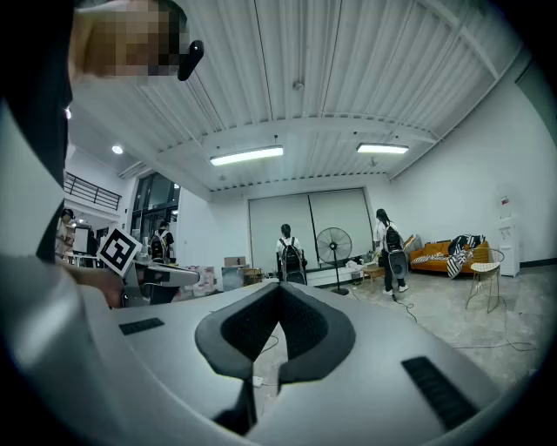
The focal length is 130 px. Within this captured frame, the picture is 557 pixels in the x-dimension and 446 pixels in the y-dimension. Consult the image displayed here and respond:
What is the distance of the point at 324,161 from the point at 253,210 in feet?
7.62

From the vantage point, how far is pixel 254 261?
11.475 ft

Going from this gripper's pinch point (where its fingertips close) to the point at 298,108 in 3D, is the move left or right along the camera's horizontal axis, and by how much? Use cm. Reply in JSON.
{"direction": "right", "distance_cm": 28.0}

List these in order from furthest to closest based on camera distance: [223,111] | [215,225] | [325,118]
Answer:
1. [215,225]
2. [325,118]
3. [223,111]

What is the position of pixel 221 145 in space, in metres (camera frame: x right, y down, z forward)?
(-1.023, -1.303, 2.039)

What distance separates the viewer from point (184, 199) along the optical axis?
3921mm

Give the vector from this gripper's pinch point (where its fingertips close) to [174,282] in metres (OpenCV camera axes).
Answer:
(-0.166, 0.051, 0.064)

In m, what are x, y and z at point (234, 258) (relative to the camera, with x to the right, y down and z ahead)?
(-1.187, 1.019, 3.302)

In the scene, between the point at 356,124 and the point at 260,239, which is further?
the point at 260,239

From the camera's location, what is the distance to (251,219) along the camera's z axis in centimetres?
376.5

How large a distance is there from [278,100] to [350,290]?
3.68m

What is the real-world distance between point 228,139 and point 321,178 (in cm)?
268.9

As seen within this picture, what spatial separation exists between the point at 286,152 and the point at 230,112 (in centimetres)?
129.6

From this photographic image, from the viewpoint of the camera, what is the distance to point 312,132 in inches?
78.38

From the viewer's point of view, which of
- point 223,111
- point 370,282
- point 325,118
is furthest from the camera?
point 370,282

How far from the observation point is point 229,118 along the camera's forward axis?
1.57 meters

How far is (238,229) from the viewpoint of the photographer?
3553 mm

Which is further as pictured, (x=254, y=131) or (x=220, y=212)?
(x=220, y=212)

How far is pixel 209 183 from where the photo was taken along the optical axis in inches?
128.07

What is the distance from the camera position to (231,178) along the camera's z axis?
3.19 m

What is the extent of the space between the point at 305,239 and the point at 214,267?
8.777 ft

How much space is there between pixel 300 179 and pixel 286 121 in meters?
2.03

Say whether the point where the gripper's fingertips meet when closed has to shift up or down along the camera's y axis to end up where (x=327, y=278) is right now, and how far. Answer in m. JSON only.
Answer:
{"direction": "down", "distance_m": 1.415}

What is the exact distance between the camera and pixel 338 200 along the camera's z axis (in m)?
3.70

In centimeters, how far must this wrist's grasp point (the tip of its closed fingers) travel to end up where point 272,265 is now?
354.5

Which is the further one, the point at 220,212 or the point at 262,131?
the point at 220,212

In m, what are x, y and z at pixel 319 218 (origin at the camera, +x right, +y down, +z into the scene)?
(1.145, -0.043, 3.637)
